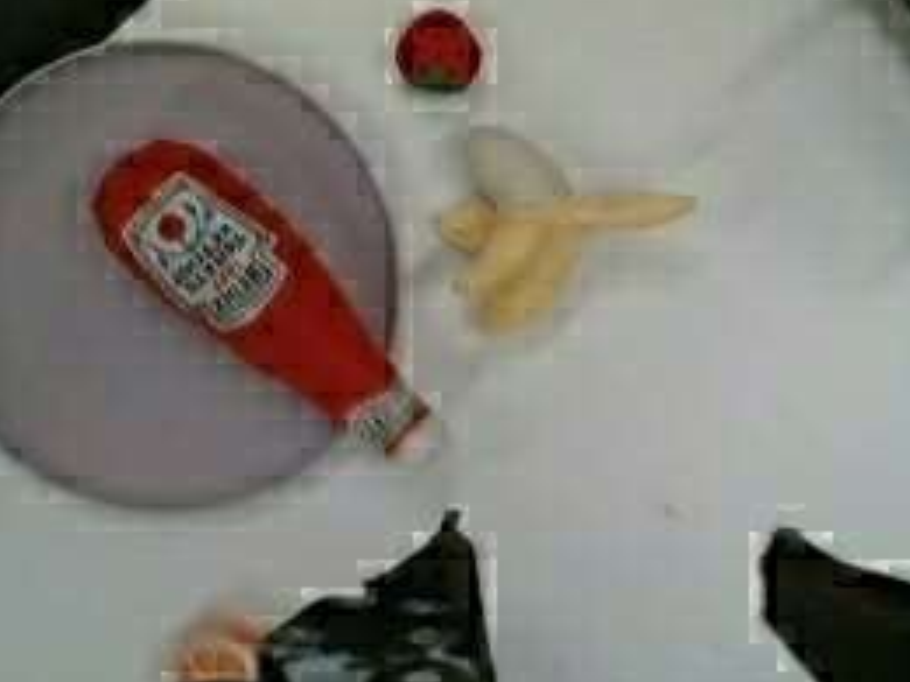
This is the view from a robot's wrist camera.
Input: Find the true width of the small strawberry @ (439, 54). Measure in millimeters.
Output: 43
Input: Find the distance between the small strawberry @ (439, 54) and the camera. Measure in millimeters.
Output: 576
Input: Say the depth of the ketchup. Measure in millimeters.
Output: 516
